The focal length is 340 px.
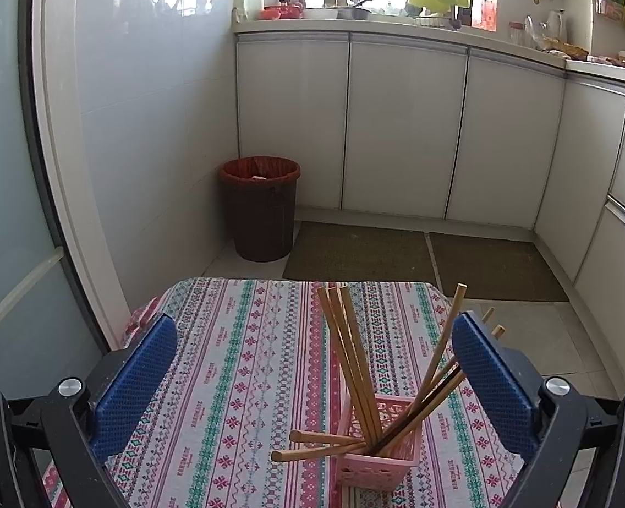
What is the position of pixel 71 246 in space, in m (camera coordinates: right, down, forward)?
(-0.312, -0.002, 0.360)

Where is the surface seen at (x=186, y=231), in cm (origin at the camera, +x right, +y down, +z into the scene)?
(-35.3, -5.7, 90.3)

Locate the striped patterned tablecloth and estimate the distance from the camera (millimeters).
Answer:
(228,391), 418 millimeters

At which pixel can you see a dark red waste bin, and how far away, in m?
[259, 206], 1.009 m

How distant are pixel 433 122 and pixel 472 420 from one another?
954 millimetres

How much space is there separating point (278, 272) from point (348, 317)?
0.789 metres

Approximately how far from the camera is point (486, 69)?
2.934 ft

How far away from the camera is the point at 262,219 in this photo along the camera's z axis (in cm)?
104.2

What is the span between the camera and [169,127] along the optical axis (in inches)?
28.82

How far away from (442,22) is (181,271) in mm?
1434

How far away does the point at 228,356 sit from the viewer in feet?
1.537

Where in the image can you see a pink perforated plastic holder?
(380, 454)

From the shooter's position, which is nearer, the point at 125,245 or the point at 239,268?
the point at 125,245

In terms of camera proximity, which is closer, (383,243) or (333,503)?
(333,503)

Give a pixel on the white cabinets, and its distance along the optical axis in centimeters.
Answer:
(404, 132), 107.2 centimeters

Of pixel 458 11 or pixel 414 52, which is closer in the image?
pixel 414 52

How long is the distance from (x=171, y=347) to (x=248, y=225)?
980 millimetres

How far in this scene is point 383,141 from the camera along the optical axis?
1099mm

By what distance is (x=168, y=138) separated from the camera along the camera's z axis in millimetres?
739

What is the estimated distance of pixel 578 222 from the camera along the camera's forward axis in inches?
33.16

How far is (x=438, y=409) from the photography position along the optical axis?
1.288ft
